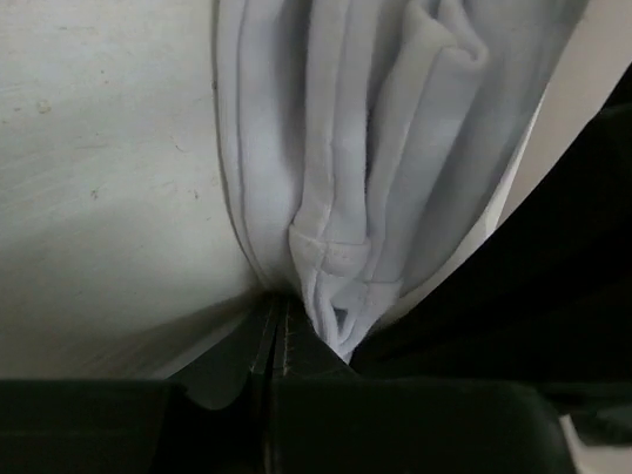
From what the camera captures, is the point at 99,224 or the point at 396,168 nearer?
the point at 99,224

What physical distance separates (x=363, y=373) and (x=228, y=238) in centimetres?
6.4

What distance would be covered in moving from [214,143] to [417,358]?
83 millimetres

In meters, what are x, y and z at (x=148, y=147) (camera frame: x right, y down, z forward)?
(-0.032, -0.017, 0.087)

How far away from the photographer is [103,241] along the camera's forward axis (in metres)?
0.09

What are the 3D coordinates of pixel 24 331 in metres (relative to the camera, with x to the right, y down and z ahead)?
(-0.052, 0.017, 0.078)

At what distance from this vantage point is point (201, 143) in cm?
9.7

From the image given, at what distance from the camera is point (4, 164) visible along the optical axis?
0.215 ft

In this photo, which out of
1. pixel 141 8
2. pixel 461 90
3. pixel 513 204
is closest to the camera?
pixel 141 8

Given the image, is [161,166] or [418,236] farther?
[418,236]

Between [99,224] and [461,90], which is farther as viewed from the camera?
[461,90]

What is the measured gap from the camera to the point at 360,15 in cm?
9.6

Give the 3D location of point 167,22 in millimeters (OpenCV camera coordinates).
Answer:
(-26, -37, 80)

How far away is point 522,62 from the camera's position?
10.6 centimetres

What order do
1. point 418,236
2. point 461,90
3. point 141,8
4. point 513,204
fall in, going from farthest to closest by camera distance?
1. point 513,204
2. point 418,236
3. point 461,90
4. point 141,8

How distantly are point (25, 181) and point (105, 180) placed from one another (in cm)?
1.4

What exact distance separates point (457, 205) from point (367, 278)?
33mm

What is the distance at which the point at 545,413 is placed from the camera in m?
0.03

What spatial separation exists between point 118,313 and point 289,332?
0.04 meters

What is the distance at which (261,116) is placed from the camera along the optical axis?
102 mm

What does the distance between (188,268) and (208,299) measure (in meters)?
0.01

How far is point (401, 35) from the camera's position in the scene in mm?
107

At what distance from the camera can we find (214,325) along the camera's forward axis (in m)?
0.13
